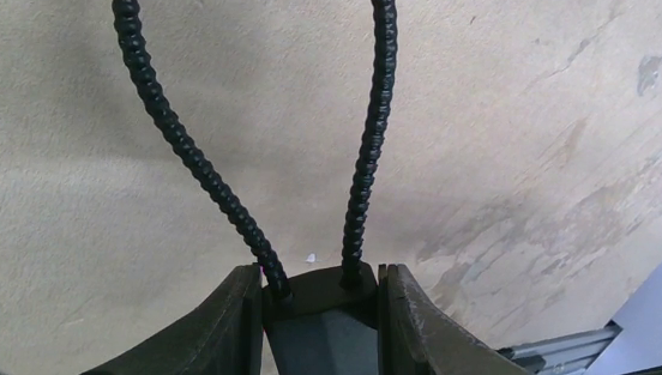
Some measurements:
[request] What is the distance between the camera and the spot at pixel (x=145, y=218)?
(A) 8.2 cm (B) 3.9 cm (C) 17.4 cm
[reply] C
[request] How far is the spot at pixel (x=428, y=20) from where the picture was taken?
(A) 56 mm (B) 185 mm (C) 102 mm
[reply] B
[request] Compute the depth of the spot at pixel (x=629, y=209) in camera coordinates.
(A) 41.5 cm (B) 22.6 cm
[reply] A
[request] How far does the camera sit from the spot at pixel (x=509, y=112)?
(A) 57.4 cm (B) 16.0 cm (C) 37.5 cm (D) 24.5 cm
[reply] D
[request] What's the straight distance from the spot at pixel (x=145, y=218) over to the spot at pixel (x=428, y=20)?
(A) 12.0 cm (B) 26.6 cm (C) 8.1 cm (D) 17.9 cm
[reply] A
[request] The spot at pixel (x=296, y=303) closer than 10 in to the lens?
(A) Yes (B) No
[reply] A
